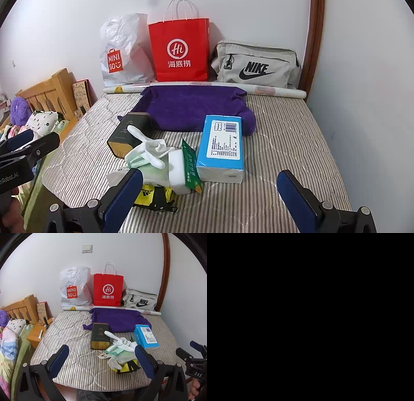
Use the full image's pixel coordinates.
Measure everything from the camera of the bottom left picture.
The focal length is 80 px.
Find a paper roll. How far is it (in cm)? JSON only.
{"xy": [150, 311], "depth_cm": 61.1}
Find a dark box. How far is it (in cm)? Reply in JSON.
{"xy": [100, 335], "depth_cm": 33.3}
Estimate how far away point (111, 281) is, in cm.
54.2
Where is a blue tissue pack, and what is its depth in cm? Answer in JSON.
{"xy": [146, 336], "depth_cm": 33.9}
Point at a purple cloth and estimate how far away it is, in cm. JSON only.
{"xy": [120, 319], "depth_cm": 53.5}
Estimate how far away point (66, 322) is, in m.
0.491
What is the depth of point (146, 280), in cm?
62.8
